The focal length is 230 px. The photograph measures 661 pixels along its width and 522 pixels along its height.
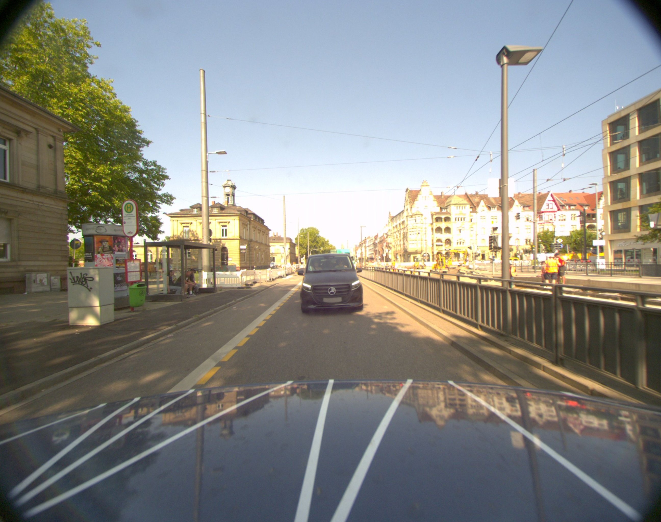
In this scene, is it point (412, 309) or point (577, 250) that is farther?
point (577, 250)

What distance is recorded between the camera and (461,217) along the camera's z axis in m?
67.8

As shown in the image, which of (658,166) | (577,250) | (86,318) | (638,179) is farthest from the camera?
(577,250)

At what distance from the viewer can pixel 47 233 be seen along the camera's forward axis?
1262cm

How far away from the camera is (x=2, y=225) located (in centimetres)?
1114

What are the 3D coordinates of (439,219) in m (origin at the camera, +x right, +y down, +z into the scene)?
(32.28, -13.30, 69.94)

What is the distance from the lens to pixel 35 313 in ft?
26.1

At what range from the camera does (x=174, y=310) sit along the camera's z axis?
8.34 meters

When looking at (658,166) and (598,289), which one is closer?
(598,289)

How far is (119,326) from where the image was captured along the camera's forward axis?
20.3ft

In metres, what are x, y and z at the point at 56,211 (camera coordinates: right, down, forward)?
(-15.55, -2.91, 13.13)

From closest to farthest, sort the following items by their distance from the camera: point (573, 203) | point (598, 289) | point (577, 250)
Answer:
1. point (598, 289)
2. point (577, 250)
3. point (573, 203)

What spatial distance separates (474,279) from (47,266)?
103 feet

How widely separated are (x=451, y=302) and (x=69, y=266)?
2006cm

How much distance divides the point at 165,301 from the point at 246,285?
6999mm

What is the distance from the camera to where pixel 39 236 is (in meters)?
12.3

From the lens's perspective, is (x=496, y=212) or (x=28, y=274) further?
(x=496, y=212)

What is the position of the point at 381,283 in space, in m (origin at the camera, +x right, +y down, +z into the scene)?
(2.63, 1.07, 12.29)

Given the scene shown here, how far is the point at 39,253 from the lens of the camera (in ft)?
40.5

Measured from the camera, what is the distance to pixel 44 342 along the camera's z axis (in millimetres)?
4962

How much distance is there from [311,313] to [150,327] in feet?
14.1

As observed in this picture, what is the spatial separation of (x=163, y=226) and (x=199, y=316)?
20272 mm

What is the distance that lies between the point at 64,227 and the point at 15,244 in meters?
2.34
